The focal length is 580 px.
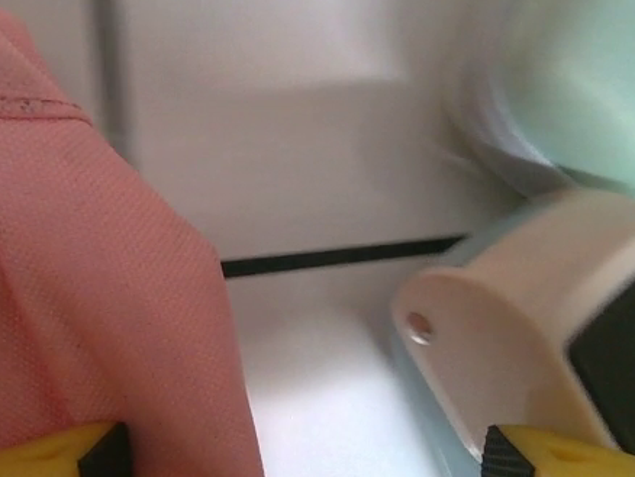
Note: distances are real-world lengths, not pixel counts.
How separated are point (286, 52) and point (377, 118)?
0.026 metres

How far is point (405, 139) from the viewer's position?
0.136m

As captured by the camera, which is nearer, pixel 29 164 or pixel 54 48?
pixel 29 164

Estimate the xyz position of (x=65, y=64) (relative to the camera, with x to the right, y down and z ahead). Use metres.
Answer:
(-0.049, -0.034, 0.110)

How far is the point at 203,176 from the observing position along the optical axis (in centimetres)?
11.9

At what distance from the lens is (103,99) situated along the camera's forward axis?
0.112 m

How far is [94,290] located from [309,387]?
0.185ft

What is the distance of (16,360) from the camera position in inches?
3.34

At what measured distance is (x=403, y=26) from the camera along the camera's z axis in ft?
0.454

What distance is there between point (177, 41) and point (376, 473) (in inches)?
4.08

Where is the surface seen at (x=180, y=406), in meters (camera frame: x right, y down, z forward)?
(-0.020, 0.025, 0.085)

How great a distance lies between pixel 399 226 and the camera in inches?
5.29

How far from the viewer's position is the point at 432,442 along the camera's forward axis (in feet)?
0.438

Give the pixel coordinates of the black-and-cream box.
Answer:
[534, 326]

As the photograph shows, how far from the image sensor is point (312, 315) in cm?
12.5

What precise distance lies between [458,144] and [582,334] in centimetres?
6.7

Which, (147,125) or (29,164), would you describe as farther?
(147,125)

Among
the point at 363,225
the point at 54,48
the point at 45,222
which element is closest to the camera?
the point at 45,222
